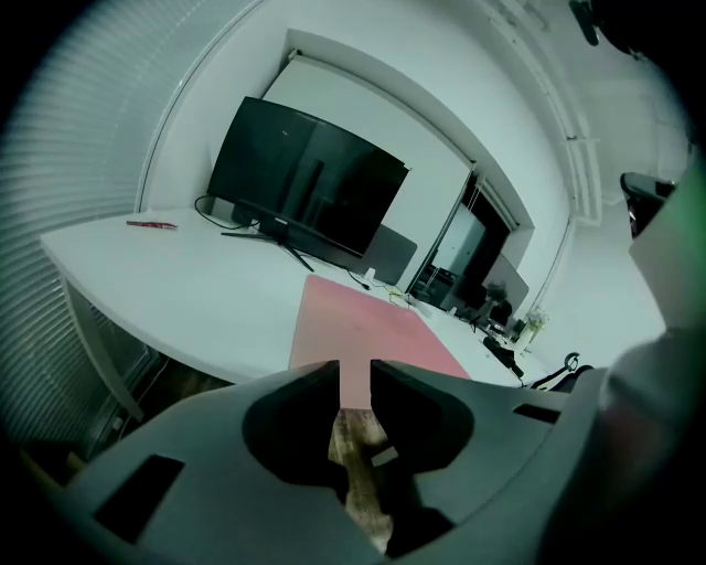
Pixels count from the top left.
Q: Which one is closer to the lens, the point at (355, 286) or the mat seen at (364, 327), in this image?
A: mat seen at (364, 327)
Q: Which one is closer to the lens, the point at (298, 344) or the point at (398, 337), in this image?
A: point at (298, 344)
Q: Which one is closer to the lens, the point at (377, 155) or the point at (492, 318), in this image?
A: point at (377, 155)
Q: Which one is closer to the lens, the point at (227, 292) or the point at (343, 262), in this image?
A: point at (227, 292)
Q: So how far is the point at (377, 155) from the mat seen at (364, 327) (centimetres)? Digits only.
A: 53
